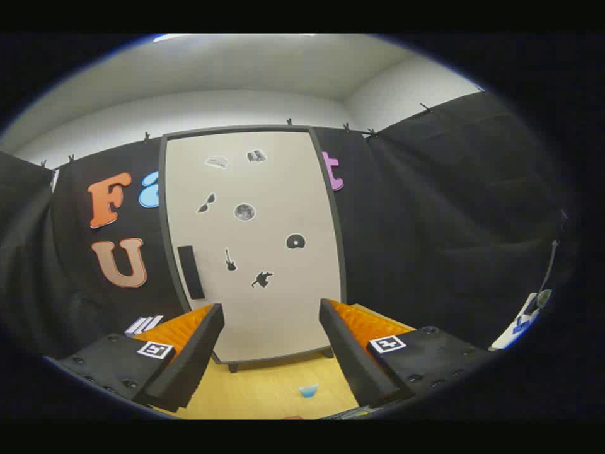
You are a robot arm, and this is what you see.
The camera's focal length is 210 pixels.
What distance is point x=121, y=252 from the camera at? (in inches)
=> 27.8
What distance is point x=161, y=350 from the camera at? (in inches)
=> 2.4
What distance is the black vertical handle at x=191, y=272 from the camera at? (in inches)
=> 13.9
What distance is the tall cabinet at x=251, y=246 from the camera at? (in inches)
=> 16.2
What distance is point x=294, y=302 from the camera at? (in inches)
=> 17.5
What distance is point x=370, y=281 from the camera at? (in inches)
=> 49.2
